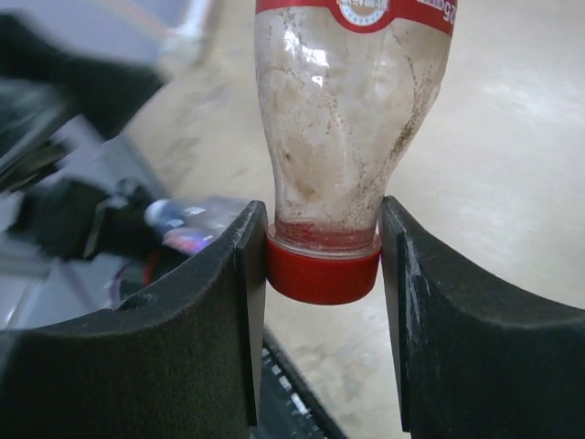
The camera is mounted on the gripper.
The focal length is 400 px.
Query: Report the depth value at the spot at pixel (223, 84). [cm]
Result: 63.6 cm
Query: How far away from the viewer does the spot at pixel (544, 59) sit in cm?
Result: 31.0 cm
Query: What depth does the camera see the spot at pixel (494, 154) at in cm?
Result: 30.5 cm
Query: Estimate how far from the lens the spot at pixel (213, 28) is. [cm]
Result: 67.9 cm
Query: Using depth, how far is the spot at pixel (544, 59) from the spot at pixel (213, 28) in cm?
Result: 53.5 cm
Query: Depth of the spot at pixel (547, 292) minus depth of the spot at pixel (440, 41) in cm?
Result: 11.7 cm
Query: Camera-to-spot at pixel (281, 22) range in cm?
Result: 12.4 cm
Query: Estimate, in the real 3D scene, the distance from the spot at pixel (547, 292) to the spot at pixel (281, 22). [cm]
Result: 22.9 cm
